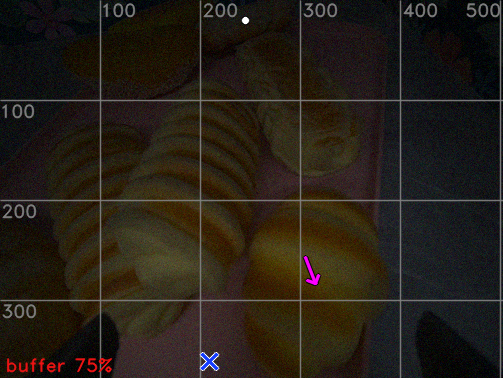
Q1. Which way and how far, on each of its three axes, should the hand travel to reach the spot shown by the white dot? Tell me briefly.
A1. 1.2 centimeters left, 6.8 centimeters up and 22.8 centimeters forward, gripper frame.

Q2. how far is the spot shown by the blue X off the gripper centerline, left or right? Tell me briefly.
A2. About 2.6 centimeters left.

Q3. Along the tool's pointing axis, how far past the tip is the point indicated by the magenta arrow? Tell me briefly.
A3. 2.7 centimeters or so.

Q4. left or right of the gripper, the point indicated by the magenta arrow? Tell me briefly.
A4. My answer: right.

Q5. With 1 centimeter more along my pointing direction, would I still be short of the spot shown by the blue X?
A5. yes

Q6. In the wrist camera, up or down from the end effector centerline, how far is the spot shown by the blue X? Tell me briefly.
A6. Roughly 6.6 centimeters down.

